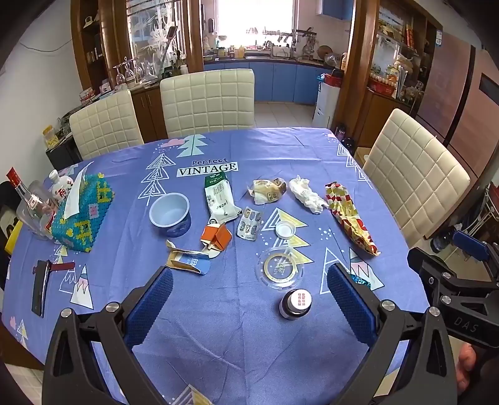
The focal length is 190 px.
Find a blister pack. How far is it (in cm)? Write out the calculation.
Location: (248, 224)
Opposite edges: (239, 220), (260, 228)
Span in the image = √((260 − 239)² + (228 − 220)²) = 22 px
Real span ≈ 4.4 cm
Depth = focal length × real span ÷ span in the image = 190 × 4.4 ÷ 22 = 38.0 cm
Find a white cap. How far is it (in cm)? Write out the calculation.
Location: (285, 230)
Opposite edges: (275, 228), (295, 232)
Span in the image = √((295 − 275)² + (232 − 228)²) = 20 px
Real span ≈ 4.2 cm
Depth = focal length × real span ÷ span in the image = 190 × 4.2 ÷ 20 = 39.9 cm
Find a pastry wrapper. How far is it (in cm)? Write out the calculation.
Location: (268, 190)
Opposite edges: (248, 193), (286, 189)
Span in the image = √((286 − 248)² + (193 − 189)²) = 38 px
Real span ≈ 8.2 cm
Depth = focal length × real span ÷ span in the image = 190 × 8.2 ÷ 38 = 41.0 cm
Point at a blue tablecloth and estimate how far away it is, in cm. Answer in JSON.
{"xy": [218, 326], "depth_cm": 26.9}
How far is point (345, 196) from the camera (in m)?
0.389
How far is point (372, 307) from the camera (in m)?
0.063
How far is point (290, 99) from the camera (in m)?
2.784
